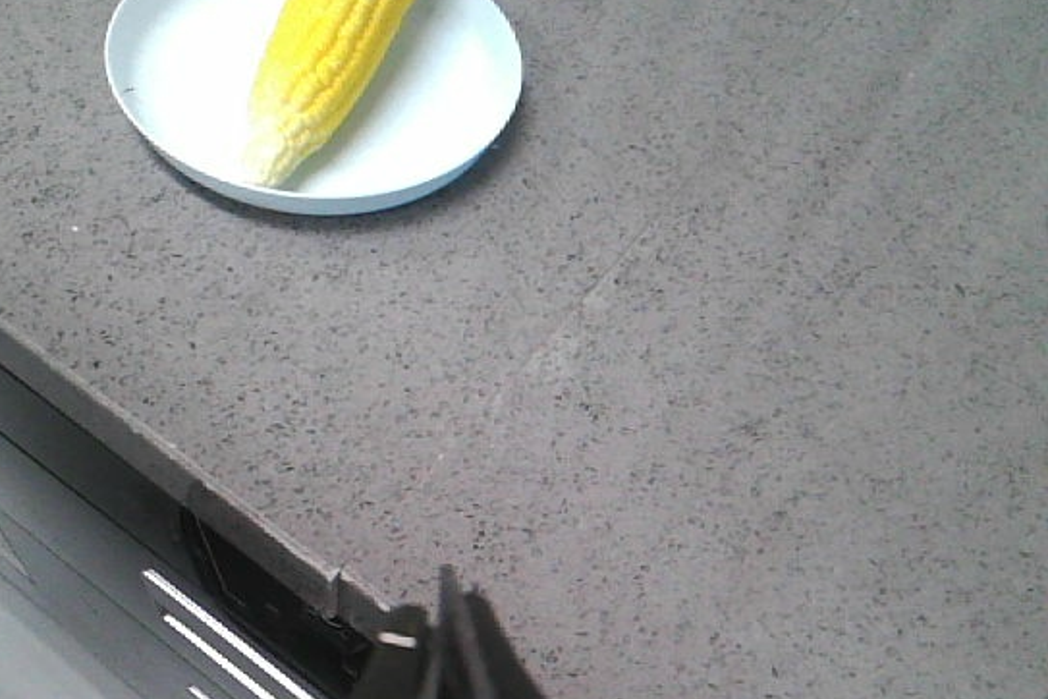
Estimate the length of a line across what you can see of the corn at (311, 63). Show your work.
Actual span ~ 4.3 cm
Opposite edges: (268, 41), (362, 90)
Apparent span = sqrt((362 - 268)**2 + (90 - 41)**2) = 106 px
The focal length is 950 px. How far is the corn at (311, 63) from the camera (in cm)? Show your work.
Depth = focal length * actual span / apparent span = 950 * 4.3 / 106 = 38.5 cm
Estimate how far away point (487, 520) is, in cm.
33.3
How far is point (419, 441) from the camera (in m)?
0.347
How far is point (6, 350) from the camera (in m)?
0.372
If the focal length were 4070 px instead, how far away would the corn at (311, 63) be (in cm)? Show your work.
Depth = focal length * actual span / apparent span = 4070 * 4.3 / 106 = 165.1 cm
